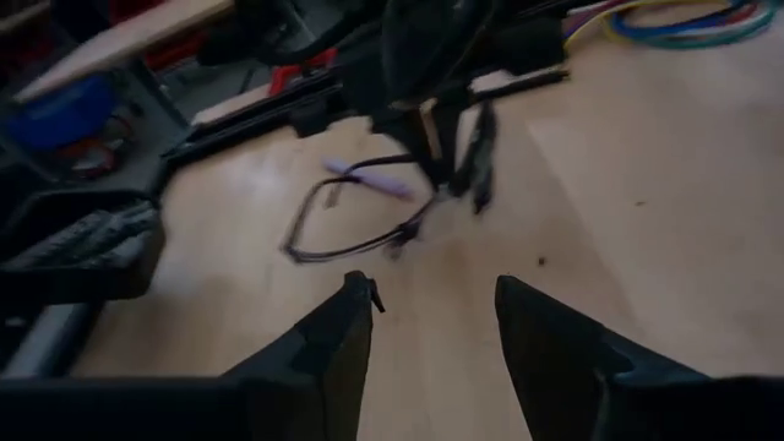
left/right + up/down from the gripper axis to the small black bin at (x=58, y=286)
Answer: The gripper should go 28.5cm to the left and 10.1cm down.
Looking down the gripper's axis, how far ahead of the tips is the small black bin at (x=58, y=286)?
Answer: The small black bin at (x=58, y=286) is 18.5cm ahead.
